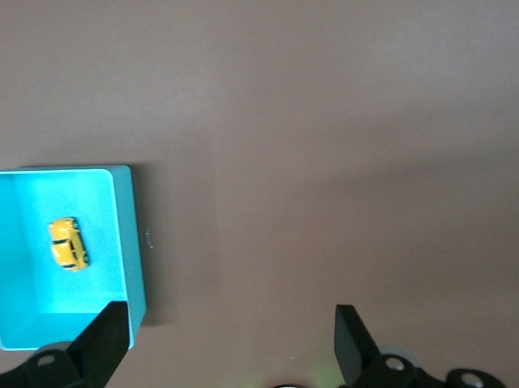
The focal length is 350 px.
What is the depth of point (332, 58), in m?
0.590
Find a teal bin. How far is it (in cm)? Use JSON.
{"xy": [133, 242], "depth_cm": 63.6}
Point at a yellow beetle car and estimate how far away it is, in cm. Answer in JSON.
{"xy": [67, 244], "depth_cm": 64.0}
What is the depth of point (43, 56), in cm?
59.8
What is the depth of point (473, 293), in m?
0.680
